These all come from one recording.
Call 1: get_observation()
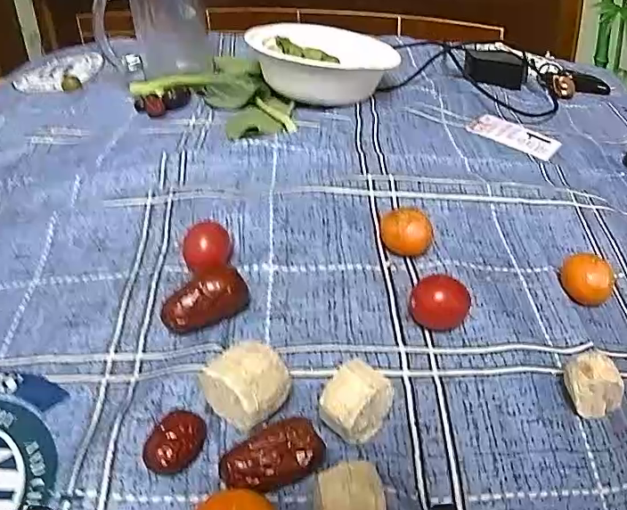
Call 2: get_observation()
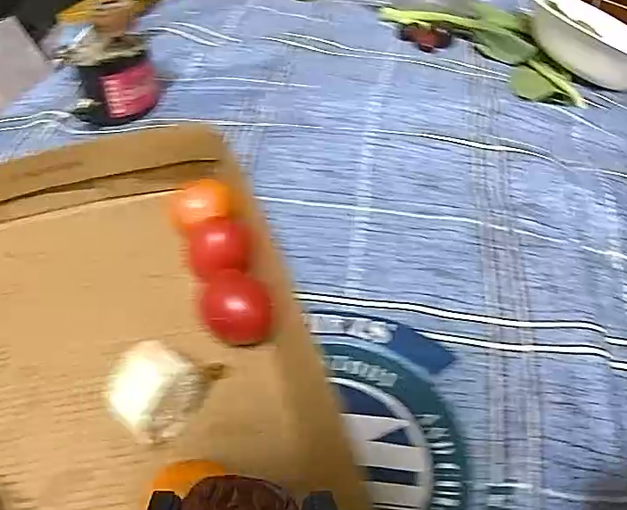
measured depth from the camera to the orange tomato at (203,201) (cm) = 26
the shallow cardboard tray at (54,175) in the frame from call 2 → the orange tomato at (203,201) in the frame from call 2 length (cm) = 9
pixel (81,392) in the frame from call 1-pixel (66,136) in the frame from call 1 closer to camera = pixel (81,392) in the frame from call 1
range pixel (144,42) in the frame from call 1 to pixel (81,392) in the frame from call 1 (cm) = 43
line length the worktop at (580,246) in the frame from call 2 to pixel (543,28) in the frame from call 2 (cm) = 27
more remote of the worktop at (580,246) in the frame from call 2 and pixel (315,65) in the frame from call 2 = pixel (315,65) in the frame from call 2
